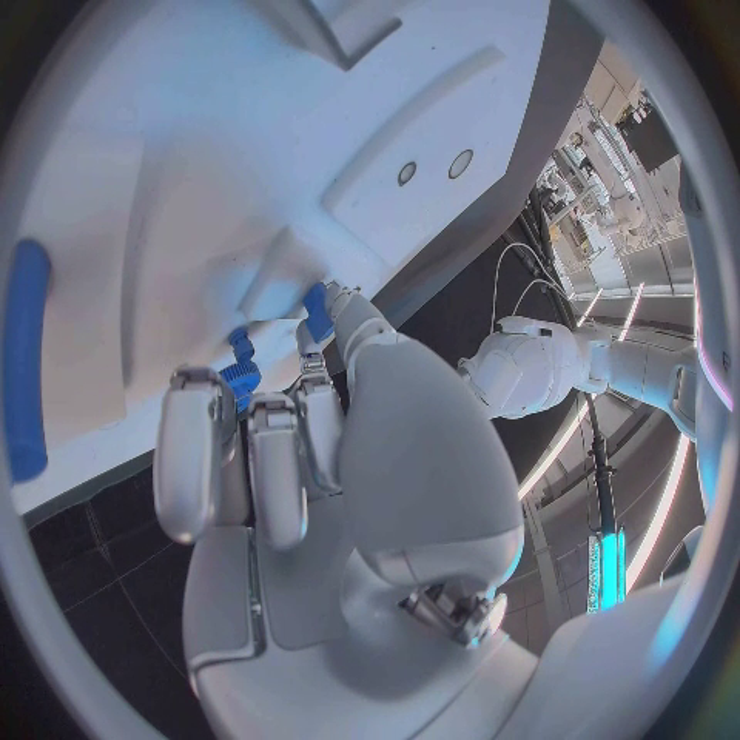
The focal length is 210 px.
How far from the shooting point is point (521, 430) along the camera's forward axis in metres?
0.959

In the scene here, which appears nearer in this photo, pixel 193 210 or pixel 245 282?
pixel 193 210

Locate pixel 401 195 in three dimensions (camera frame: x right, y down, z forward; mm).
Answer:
(23, -82, 104)

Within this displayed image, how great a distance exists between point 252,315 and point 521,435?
133.2 centimetres

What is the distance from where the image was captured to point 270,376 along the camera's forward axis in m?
0.238

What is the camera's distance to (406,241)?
0.521ft

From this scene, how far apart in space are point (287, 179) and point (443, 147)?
8.5 cm

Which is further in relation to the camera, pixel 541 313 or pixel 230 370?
pixel 541 313

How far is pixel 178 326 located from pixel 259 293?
0.045 m

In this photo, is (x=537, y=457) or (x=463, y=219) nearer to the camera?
(x=463, y=219)

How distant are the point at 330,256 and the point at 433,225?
113mm

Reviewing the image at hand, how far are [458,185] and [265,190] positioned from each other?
143 mm

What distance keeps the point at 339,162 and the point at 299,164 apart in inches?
0.75

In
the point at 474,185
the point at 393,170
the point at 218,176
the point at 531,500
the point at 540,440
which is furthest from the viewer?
the point at 531,500

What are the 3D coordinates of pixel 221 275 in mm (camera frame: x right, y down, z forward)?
(-65, -35, 78)

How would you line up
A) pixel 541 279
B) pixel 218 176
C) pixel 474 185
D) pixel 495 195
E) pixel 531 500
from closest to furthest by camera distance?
pixel 218 176, pixel 474 185, pixel 495 195, pixel 541 279, pixel 531 500

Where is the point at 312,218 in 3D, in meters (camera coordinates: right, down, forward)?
(-0.025, -0.059, 0.090)

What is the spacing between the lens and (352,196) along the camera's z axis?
0.085m

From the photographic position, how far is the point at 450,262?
0.374 m

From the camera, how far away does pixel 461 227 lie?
9.20 inches

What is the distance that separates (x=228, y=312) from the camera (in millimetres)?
101

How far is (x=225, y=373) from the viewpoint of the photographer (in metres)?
0.140

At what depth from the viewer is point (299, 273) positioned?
0.113 meters
